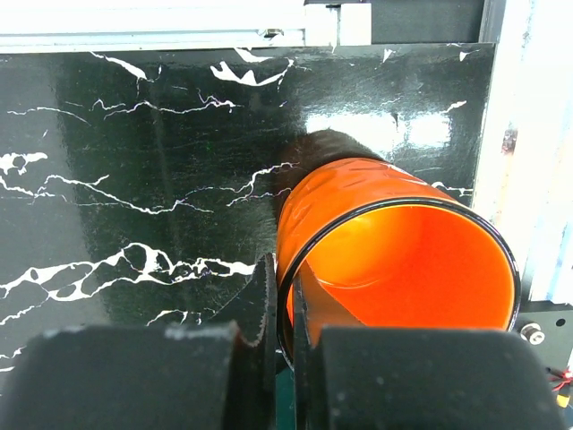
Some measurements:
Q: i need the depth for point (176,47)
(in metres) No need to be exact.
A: That's 0.17 metres.
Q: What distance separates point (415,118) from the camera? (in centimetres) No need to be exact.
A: I'd say 18 centimetres.
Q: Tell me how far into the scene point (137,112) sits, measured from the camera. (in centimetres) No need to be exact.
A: 18 centimetres or so.
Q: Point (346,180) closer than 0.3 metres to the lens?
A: Yes
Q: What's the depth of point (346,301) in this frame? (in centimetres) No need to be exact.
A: Estimated at 18 centimetres.
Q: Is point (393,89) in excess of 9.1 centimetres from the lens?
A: Yes
